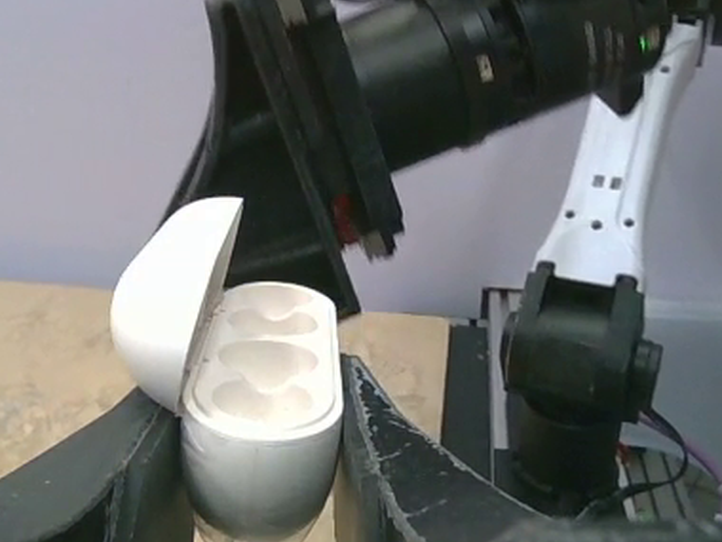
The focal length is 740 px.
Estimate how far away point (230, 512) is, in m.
0.103
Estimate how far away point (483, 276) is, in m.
0.773
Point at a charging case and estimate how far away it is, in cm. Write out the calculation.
Pixel: (244, 356)
Edges: (171, 217), (316, 514)
Span in pixels = sqrt((316 - 171)**2 + (514 - 217)**2) = 331 px
True span ~ 5.4 cm
Depth = focal length * true span / span in pixels = 740 * 5.4 / 331 = 12.1 cm
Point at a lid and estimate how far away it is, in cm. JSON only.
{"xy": [168, 293], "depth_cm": 10.8}
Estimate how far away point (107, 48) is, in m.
0.751
